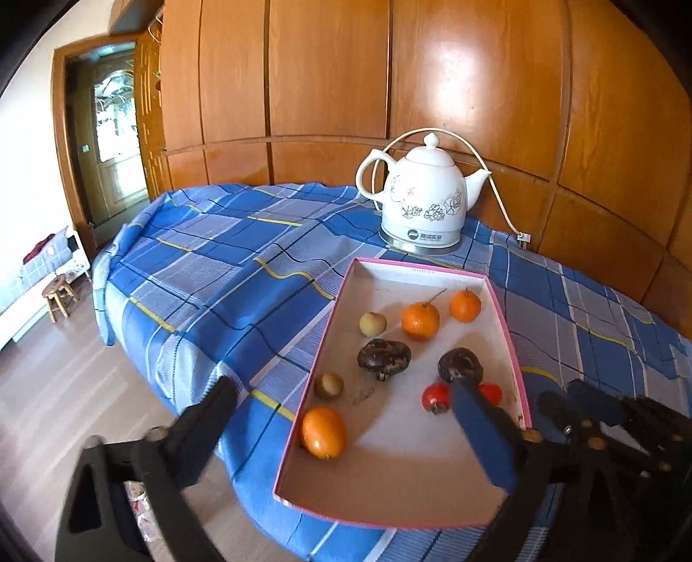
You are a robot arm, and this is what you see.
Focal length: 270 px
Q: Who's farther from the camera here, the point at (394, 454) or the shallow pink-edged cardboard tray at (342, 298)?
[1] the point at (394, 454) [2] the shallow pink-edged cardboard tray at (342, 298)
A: [2]
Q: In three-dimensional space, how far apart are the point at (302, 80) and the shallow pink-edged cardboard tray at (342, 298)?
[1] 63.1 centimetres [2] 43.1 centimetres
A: [1]
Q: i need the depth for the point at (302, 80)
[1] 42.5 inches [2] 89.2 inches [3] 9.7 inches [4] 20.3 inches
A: [4]
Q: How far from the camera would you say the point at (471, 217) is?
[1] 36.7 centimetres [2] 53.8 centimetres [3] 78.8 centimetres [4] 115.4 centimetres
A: [2]
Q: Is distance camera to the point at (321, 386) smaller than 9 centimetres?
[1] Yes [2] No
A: [2]
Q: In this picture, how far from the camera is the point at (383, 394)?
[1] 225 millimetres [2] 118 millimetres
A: [1]
